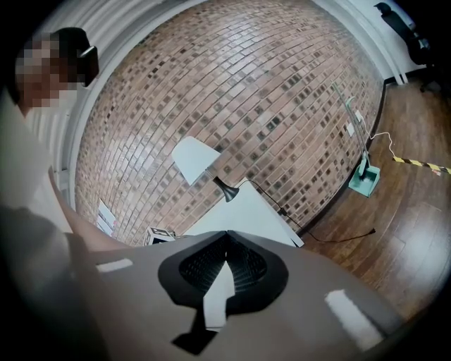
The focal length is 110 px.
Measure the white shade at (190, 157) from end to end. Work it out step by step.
Real size ≈ 16.2 cm
Edges: (179, 169), (204, 144)
Size in pixels = √((204 − 179)² + (169 − 144)²) = 35 px
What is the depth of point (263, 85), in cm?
51.0
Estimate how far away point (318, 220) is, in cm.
70.3
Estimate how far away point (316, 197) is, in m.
0.66
